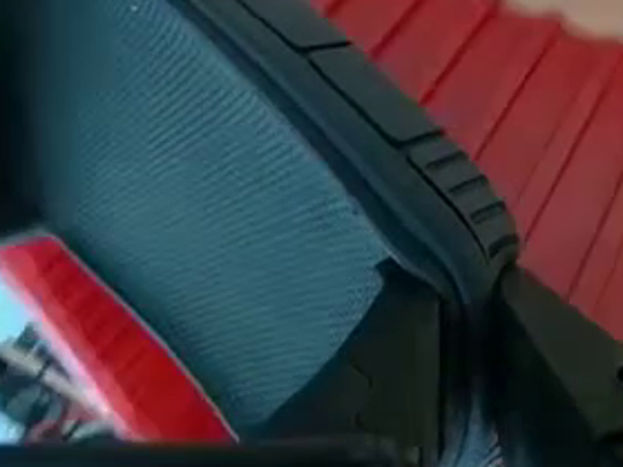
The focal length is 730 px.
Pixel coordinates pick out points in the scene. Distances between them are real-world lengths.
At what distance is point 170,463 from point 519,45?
1.017 feet

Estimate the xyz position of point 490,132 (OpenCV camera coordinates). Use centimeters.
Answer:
(7.3, -4.1, 28.6)

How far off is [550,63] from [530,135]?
4.5cm

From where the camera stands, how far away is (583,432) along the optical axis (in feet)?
0.196

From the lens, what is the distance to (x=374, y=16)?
0.328 m

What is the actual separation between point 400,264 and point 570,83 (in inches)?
9.37

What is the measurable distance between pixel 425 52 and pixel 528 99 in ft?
0.167

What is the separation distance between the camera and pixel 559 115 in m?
0.290

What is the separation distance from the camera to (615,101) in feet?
0.957

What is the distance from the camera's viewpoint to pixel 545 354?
2.89 inches

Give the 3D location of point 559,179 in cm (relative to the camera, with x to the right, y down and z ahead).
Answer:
(9.7, -2.1, 27.2)

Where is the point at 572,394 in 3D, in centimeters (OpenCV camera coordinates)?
(2.4, 1.5, 6.5)

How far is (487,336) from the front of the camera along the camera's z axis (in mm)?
90

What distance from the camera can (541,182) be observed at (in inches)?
10.68

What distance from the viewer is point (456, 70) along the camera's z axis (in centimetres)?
30.7

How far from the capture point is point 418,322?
83 millimetres
